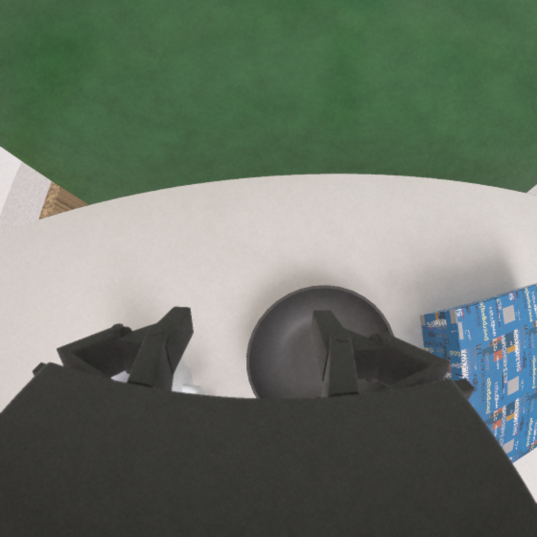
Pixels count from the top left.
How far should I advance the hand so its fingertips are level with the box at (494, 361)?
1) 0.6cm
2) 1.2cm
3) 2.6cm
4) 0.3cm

3) 2.6cm

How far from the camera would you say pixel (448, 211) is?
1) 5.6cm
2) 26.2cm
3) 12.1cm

2) 26.2cm

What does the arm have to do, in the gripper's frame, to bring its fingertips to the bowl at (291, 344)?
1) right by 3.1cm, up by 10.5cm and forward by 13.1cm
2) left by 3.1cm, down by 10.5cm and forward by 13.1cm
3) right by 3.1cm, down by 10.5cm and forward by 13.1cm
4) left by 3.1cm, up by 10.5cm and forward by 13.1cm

3) right by 3.1cm, down by 10.5cm and forward by 13.1cm

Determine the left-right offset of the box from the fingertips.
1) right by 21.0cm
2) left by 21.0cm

1) right by 21.0cm

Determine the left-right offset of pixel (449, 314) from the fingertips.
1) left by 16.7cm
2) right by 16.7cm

2) right by 16.7cm

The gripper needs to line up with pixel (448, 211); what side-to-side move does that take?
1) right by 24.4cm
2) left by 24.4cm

1) right by 24.4cm

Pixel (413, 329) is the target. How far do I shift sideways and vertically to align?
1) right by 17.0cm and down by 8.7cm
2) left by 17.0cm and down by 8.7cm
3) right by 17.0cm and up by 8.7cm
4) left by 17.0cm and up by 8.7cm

1) right by 17.0cm and down by 8.7cm

